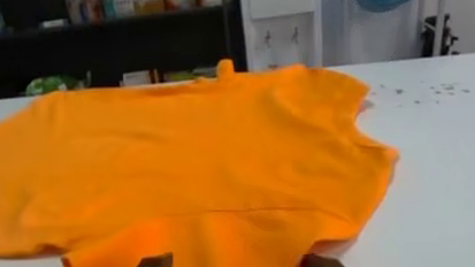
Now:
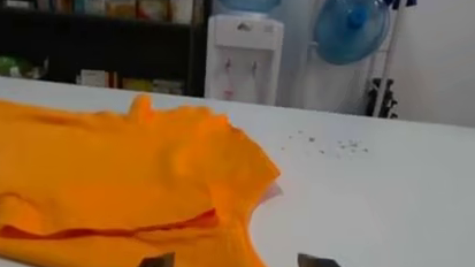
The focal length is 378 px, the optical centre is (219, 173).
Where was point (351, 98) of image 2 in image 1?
[403, 45]
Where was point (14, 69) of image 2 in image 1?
[61, 86]
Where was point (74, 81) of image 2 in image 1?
[118, 85]
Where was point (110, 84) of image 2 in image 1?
[153, 81]
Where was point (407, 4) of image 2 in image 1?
out of view
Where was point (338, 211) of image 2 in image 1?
[465, 161]
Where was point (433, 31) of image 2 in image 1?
out of view
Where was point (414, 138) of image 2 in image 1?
out of view
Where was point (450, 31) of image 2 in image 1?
out of view
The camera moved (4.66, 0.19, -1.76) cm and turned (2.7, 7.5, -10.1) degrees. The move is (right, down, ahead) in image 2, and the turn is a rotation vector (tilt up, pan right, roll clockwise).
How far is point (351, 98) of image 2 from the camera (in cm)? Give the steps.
Same point in image 1: (403, 45)
Lens distortion: small
With the camera's turn undone = (403, 45) rotated by (-2.7, -7.5, 10.1) degrees = (360, 98)
Parallax in x = 360 − 351 = 9 px, too small to triangulate
Depth by eye ≈ 190.0 cm
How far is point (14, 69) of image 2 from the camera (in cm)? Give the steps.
Same point in image 1: (61, 86)
Lens distortion: small
With the camera's turn undone = (61, 86) rotated by (-2.7, -7.5, 10.1) degrees = (19, 68)
Parallax in x = 19 − 14 = 5 px, too small to triangulate
Depth by eye ≈ 178.1 cm
